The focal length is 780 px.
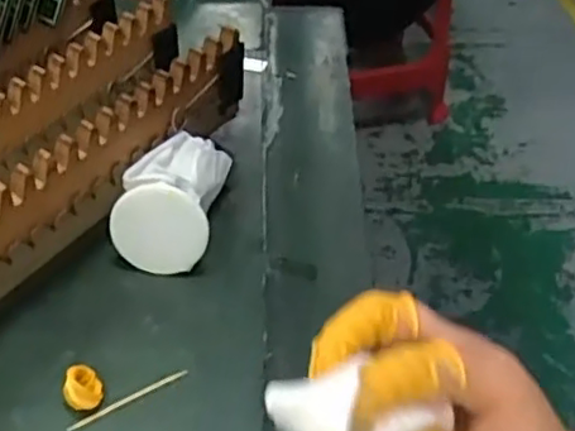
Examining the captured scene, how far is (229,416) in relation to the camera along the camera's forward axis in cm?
36.8

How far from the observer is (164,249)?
419 millimetres

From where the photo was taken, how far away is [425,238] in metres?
1.492

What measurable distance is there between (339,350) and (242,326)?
0.380ft

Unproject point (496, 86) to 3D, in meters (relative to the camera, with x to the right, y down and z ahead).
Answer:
(0.478, -0.298, 1.824)

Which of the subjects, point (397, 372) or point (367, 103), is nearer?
point (397, 372)

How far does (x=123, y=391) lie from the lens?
1.221 ft

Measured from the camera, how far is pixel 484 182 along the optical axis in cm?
161.1

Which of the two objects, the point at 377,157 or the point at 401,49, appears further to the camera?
the point at 401,49

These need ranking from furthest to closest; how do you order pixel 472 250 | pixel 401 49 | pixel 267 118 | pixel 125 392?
pixel 401 49
pixel 472 250
pixel 267 118
pixel 125 392

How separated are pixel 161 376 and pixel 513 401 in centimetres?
16.6

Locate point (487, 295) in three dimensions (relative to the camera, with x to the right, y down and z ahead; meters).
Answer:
(0.347, 0.138, 1.393)

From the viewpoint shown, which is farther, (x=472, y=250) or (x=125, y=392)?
(x=472, y=250)

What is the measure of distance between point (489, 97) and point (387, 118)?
0.864 feet

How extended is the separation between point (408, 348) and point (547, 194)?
1.388 metres

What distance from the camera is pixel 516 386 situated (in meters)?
0.305

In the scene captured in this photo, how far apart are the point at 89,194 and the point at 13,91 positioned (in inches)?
2.78

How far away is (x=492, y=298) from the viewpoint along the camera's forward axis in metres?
1.385

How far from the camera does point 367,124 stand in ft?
5.573

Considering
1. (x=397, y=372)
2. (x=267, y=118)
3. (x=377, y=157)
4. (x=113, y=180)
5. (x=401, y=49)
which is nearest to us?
(x=397, y=372)

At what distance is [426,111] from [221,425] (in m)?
1.418

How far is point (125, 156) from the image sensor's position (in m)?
0.418

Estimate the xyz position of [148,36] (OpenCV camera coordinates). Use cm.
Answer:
(-8.6, -11.2, 47.4)
